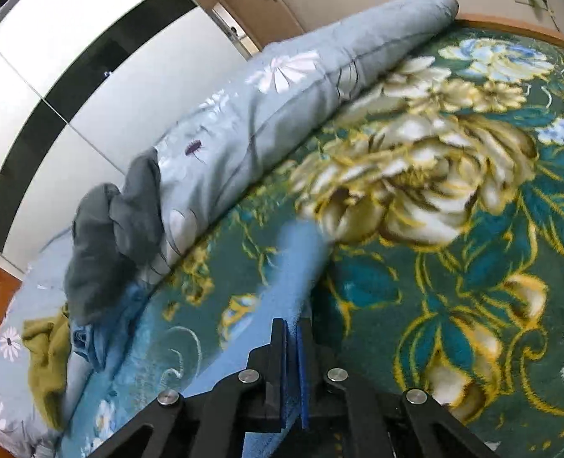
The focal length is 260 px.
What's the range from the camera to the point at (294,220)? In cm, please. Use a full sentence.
The z-distance from the camera to the point at (294,220) is 23.3 cm.

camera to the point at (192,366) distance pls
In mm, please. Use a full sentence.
The point at (192,366) appears at a camera distance of 201 mm.

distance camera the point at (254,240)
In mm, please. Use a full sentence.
The point at (254,240) appears at a camera distance of 251 mm.

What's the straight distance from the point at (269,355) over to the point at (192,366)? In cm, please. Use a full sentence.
distance from the point at (269,355) to the point at (192,366) is roughly 15.9 cm

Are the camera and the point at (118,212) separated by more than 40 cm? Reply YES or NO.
NO

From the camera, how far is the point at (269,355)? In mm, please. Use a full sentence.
The distance between the lens and the point at (269,355) is 87 mm.

